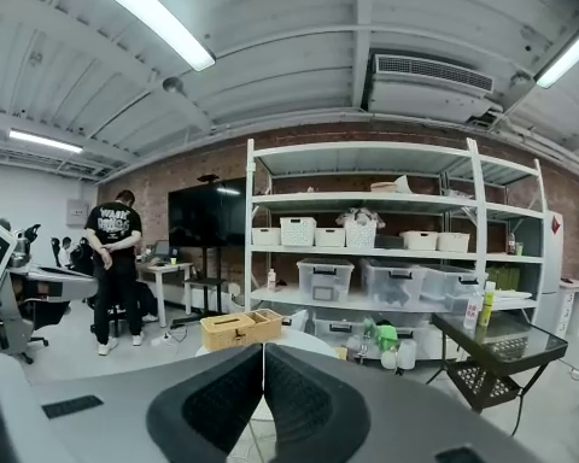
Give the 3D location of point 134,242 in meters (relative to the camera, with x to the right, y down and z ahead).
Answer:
(-1.300, 0.055, 1.220)

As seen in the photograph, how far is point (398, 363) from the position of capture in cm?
98.7

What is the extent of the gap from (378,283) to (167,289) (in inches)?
112.28

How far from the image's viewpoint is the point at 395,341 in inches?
41.86

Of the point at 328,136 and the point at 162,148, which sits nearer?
the point at 328,136

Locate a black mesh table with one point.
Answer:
(501, 351)

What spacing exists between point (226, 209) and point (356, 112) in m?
1.819

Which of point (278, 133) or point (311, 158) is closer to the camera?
point (311, 158)

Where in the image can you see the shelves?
[387, 253]

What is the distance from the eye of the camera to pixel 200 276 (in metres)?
1.870

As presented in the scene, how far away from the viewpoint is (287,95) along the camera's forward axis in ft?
6.939

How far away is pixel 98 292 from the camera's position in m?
0.986

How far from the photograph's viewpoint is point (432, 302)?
1.144 metres

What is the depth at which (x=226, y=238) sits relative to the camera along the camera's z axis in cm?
181.5

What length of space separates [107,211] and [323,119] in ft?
7.981

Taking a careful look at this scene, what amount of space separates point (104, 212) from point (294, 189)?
74.87 inches

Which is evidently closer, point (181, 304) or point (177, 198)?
point (177, 198)

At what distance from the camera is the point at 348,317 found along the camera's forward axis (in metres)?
1.332

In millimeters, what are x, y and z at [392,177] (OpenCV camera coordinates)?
(1138, -611, 1920)
